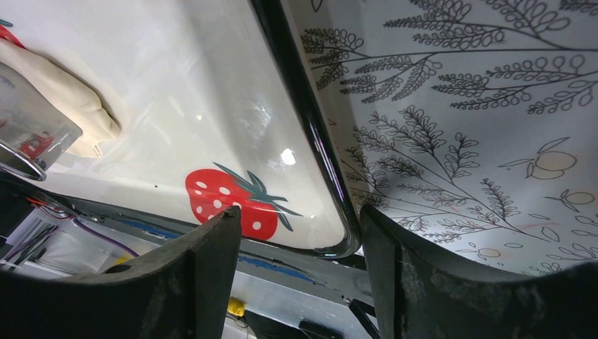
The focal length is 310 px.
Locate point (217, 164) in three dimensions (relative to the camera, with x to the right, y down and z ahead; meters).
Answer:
(-0.042, -0.004, 0.150)

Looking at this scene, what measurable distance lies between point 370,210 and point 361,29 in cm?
7.8

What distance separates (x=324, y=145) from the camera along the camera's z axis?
112 mm

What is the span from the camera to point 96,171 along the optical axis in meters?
0.24

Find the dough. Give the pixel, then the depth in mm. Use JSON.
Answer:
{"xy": [66, 99], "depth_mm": 136}

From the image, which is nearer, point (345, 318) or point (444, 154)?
point (444, 154)

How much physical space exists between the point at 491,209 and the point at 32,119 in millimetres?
203

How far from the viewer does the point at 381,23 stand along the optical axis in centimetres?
7.3

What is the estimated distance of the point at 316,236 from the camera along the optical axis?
0.567ft

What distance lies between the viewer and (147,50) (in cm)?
10.5

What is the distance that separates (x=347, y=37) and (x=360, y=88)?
0.02 m

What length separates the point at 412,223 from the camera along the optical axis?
0.477ft

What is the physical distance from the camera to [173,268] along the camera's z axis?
73 mm

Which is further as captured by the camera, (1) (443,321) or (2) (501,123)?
(2) (501,123)

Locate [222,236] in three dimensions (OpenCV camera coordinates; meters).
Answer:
(-0.029, 0.023, 0.112)

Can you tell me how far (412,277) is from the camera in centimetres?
7.7

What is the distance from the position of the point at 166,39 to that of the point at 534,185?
129mm

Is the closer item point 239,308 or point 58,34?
point 58,34
